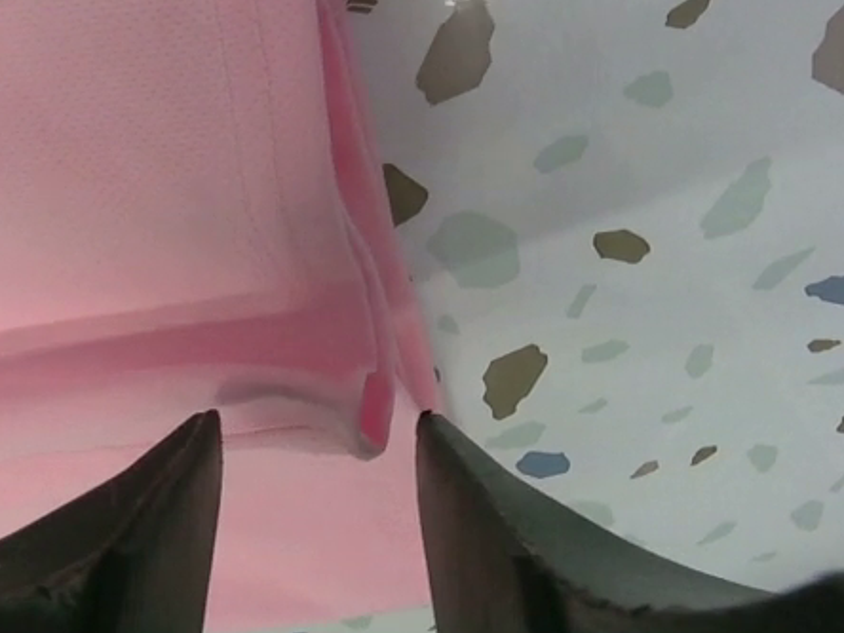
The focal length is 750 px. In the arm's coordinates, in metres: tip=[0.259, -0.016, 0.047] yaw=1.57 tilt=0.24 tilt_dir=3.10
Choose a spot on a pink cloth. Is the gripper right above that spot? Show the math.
Pink cloth: at (35, 211)
Where the gripper would land: (316, 428)
Error right in the picture ≈ -0.057 m
Error up in the picture ≈ 0.035 m
Picture right, in the arm's axes = (cos(yaw), sin(yaw)) = (cos(1.57), sin(1.57)) = (0.001, 1.000)
Picture up, in the arm's axes = (-sin(yaw), cos(yaw)) = (-1.000, 0.001)
Move = error right · picture right + error up · picture up = -0.057 · (0.001, 1.000) + 0.035 · (-1.000, 0.001) = (-0.035, -0.057) m
Target = tip + move = (0.259, -0.016) + (-0.035, -0.057) = (0.224, -0.073) m
Length of the move = √((-0.035)² + (-0.057)²) = 0.067 m
Lined up (within 0.02 m)? 0.067 ≥ 0.02, so no
